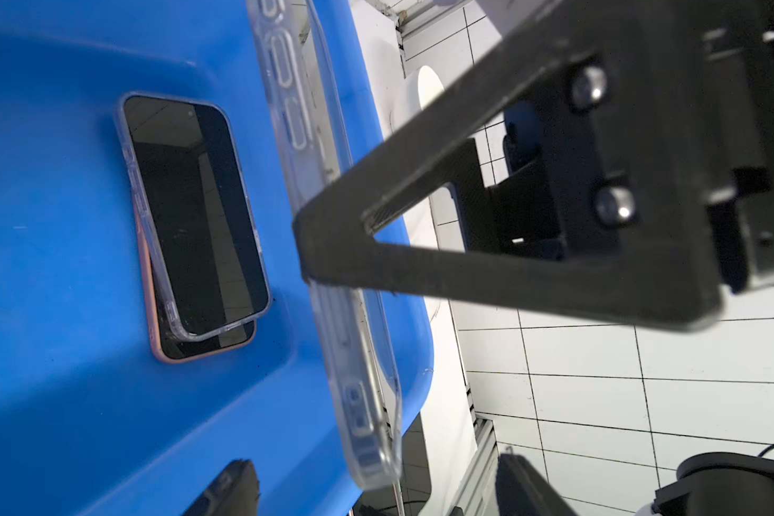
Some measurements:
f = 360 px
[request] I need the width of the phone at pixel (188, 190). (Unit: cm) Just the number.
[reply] 7
